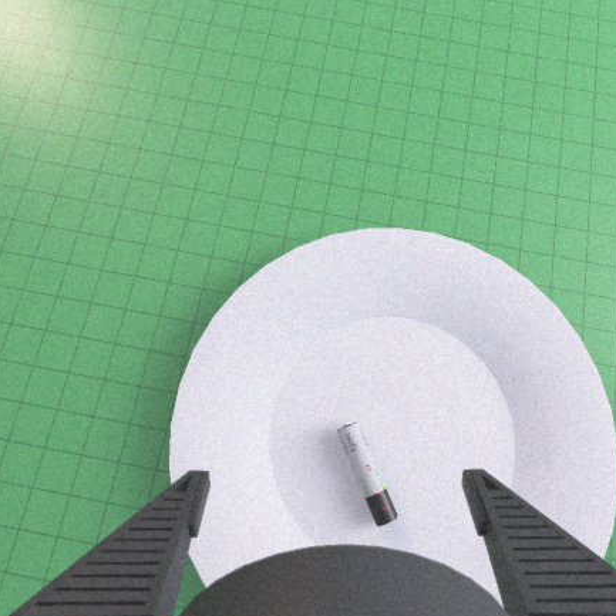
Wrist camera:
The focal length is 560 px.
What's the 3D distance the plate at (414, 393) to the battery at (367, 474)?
0.045 metres
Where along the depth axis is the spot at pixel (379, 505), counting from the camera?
0.246 metres
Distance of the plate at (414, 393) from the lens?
0.267 metres
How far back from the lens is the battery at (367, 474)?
0.249 metres
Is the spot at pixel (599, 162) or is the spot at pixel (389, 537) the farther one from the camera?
the spot at pixel (599, 162)
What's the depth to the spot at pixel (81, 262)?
0.286 metres
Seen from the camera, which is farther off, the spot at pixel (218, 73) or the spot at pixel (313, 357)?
the spot at pixel (218, 73)
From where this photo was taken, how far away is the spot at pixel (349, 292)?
0.273 metres
